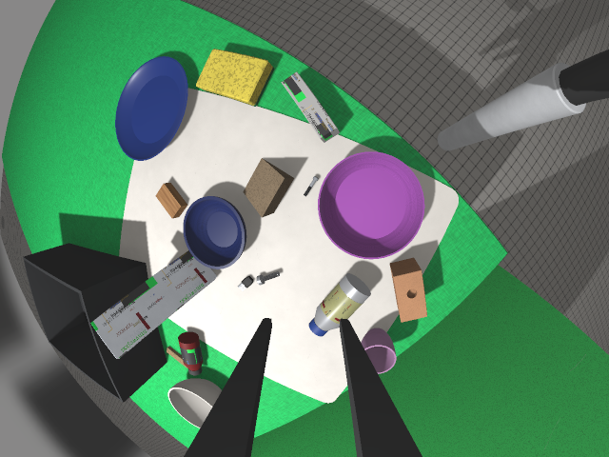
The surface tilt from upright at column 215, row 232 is 90 degrees.
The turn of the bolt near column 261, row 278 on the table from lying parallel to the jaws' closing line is 25 degrees.
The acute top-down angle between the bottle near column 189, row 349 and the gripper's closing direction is 87 degrees.
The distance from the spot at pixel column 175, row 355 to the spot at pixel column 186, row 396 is 11.9 centimeters.
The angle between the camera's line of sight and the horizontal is 73 degrees.
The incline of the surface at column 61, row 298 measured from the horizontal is 90 degrees.
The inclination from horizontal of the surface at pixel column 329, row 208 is 56 degrees.
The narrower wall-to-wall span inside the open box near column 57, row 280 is 24.8 centimeters.
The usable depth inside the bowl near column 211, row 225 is 3.1 centimeters.
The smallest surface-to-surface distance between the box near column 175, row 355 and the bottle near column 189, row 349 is 1.8 centimeters.
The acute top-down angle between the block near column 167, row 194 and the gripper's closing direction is 46 degrees.
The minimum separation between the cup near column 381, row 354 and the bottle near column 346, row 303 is 4.0 centimeters.
